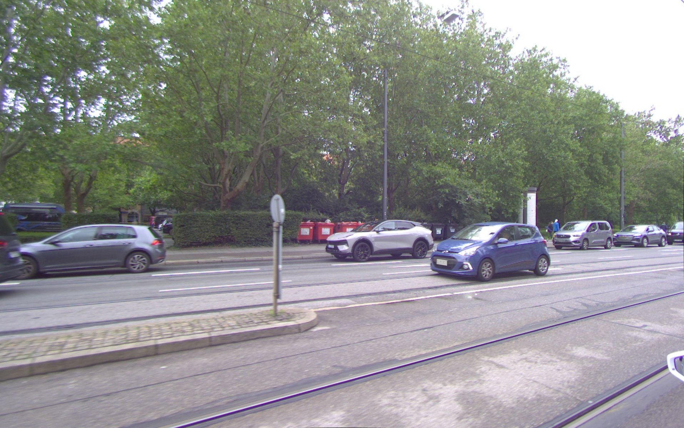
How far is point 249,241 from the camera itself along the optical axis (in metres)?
19.0

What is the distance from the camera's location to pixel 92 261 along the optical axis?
9933 mm

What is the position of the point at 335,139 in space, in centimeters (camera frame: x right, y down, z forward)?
(-46, -388, 1834)

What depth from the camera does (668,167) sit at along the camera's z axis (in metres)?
53.3

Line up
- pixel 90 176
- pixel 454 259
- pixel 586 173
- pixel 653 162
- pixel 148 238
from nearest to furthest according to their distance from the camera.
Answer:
1. pixel 454 259
2. pixel 148 238
3. pixel 90 176
4. pixel 586 173
5. pixel 653 162

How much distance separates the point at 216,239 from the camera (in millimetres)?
18465

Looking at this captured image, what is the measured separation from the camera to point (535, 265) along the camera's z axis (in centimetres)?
1022

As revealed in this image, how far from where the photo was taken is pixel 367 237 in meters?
14.1

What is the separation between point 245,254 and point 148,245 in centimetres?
475

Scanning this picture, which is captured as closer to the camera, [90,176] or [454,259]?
[454,259]

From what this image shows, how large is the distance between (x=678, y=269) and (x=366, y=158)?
17920 mm

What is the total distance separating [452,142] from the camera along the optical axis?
97.8 ft

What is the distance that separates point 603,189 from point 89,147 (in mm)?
50935

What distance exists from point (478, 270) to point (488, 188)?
20.5 meters

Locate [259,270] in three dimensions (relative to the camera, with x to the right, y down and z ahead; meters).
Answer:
(-2.48, 1.50, 10.23)

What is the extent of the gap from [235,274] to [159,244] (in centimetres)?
323

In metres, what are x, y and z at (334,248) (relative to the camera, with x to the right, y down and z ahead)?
(-0.42, 1.25, 14.30)

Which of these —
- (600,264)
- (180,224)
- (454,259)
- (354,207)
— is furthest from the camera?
(354,207)

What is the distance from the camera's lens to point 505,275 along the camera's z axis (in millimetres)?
9484

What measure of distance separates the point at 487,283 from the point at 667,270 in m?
6.99

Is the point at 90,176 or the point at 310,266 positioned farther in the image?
the point at 90,176

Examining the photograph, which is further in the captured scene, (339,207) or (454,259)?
(339,207)

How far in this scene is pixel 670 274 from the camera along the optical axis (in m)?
9.77
